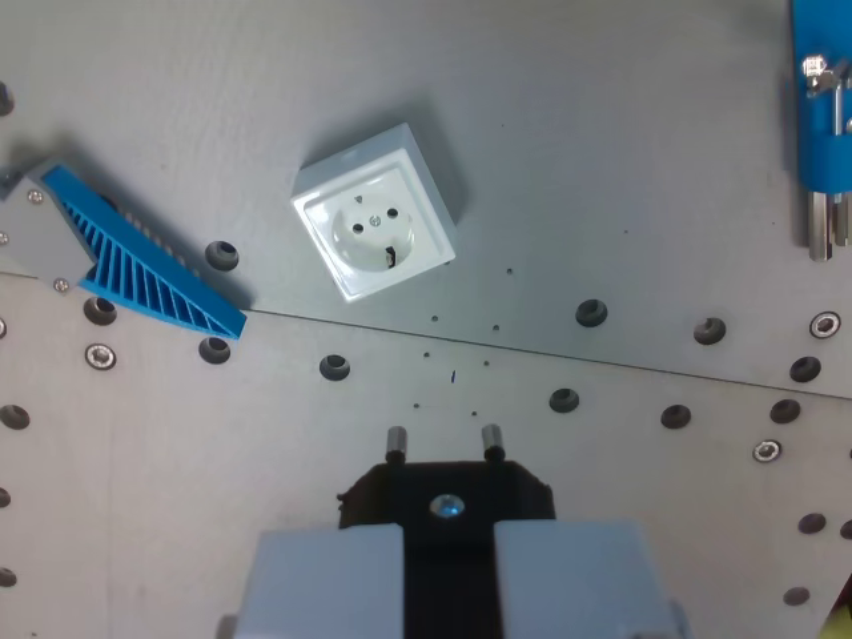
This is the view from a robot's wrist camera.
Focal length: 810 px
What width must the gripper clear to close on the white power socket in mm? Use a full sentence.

Edge to edge, the white power socket spans 65mm.

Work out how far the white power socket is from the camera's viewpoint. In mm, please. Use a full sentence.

The camera is separated from the white power socket by 399mm.

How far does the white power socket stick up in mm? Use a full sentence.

As it sits, the white power socket is 51mm tall.

